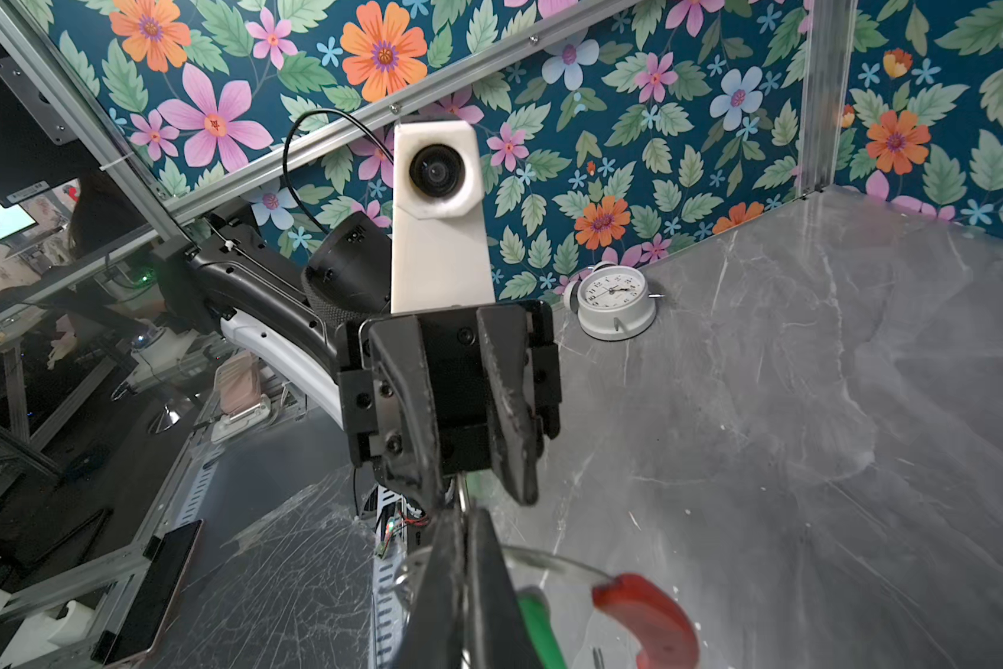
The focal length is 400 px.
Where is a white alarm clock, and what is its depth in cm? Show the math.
Location: (611, 301)
Edge pixels: (591, 270), (634, 336)
Apparent size = sqrt((634 - 591)^2 + (336 - 270)^2) = 79 px
Physical size ≈ 12.3 cm
Depth = focal length * physical size / apparent size = 400 * 12.3 / 79 = 62.3 cm
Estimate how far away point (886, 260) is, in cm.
52.6
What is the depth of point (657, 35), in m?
0.594
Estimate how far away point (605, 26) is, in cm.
58.0
